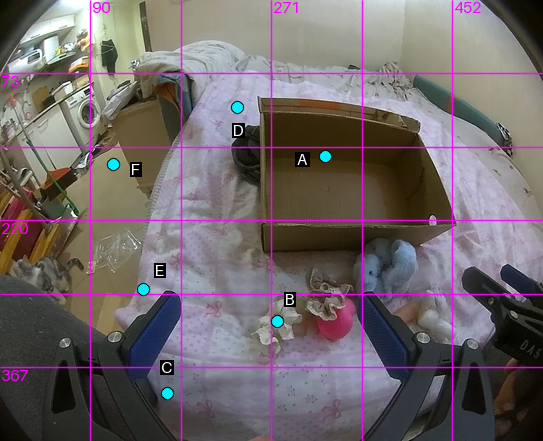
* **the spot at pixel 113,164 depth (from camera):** 139.6 cm
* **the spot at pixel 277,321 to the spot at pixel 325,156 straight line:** 29.8 cm
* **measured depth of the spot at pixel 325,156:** 36.3 cm
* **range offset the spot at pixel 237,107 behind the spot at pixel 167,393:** 38.2 cm
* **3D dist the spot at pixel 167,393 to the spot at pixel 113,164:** 192.3 cm
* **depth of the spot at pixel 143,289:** 25.0 cm
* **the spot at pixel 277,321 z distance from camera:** 20.6 cm
